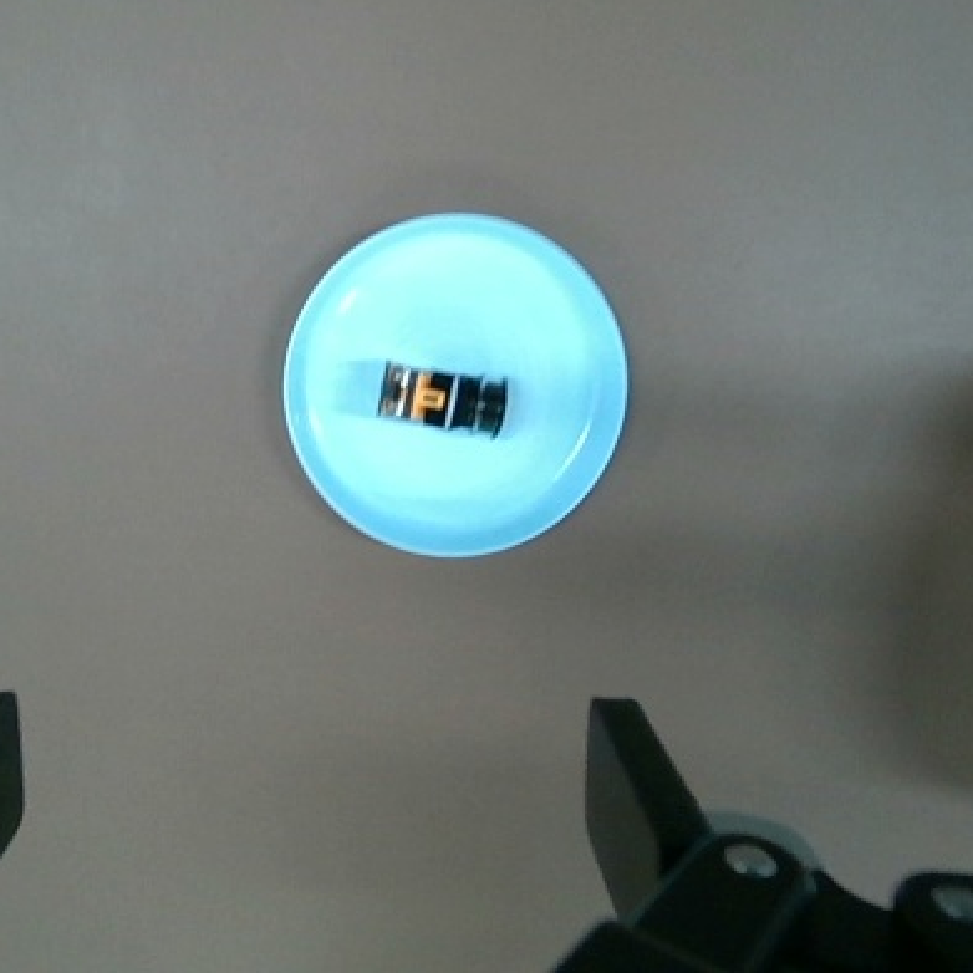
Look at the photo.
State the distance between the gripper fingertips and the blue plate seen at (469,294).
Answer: About 39.3 cm.
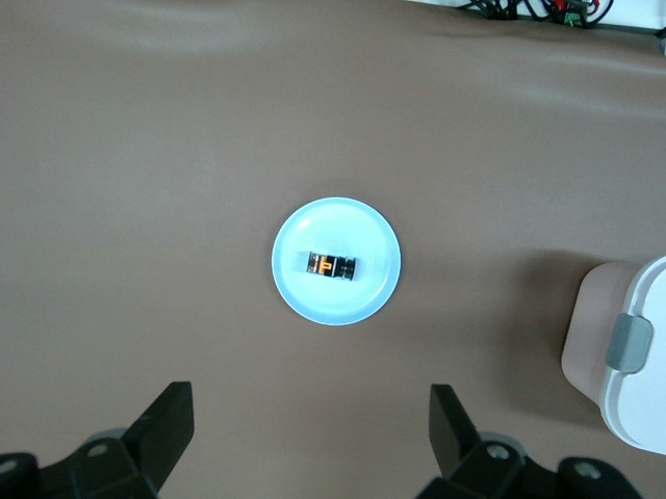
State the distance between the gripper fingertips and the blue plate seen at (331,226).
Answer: About 44.3 cm.
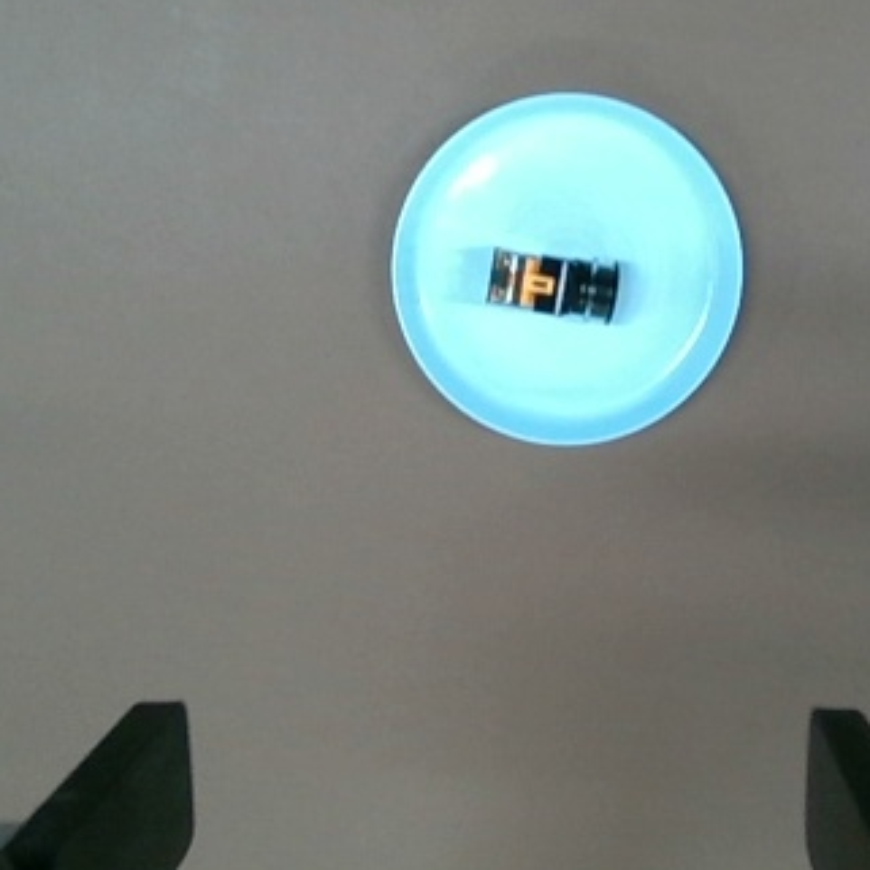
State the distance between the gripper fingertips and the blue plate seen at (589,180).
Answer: About 43.3 cm.
